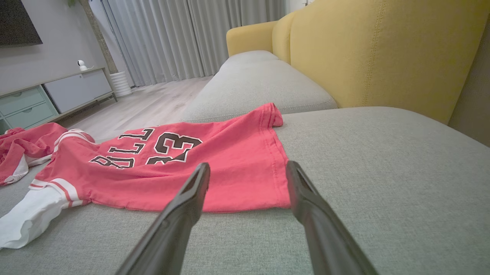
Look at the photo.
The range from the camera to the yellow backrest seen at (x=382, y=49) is 46.3 cm.
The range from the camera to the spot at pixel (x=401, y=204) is 19.0 cm.
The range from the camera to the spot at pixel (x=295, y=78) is 81.3 cm.
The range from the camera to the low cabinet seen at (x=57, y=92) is 187.3 cm.
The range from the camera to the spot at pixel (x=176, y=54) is 345.8 cm.
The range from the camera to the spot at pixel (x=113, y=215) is 22.7 cm.
